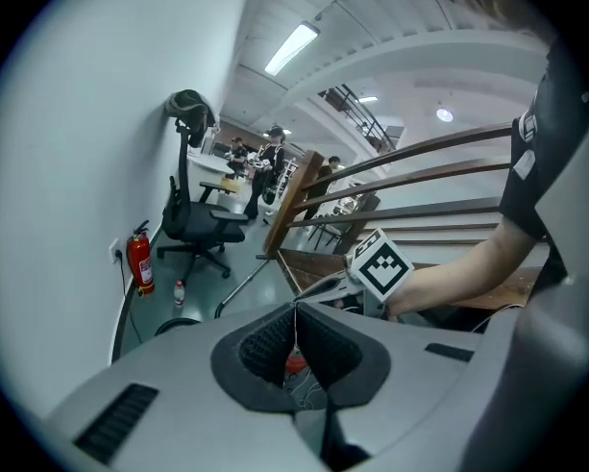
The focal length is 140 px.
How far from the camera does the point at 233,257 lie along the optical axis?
5.036 ft

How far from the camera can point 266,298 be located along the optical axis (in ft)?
4.148

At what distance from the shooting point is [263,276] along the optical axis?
4.949 ft

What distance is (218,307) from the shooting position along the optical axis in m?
0.935

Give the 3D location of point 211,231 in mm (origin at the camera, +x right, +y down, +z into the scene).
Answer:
(-568, -32, 921)

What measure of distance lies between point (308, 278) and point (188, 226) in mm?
1097

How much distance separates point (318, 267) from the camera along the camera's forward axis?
1296mm

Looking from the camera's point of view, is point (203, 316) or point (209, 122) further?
point (203, 316)

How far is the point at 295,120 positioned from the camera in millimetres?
3840

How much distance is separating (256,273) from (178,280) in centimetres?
74.3

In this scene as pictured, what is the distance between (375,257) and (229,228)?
1100mm

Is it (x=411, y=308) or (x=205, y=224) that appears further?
(x=205, y=224)

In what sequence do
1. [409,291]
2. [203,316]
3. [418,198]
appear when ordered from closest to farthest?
[409,291] < [203,316] < [418,198]

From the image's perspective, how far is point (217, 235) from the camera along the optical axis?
2.910ft

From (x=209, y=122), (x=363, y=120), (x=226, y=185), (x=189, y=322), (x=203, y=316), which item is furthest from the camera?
(x=363, y=120)

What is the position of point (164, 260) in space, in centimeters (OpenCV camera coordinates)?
(-112.6, 22.3, 101.1)

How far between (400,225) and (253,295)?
88.11 inches

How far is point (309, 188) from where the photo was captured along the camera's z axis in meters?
1.425

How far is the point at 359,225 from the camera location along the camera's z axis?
244.2 cm

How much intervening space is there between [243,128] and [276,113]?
2.827m

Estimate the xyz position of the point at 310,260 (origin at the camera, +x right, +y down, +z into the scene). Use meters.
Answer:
(0.158, 0.234, 1.394)

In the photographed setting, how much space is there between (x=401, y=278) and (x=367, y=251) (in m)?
0.061
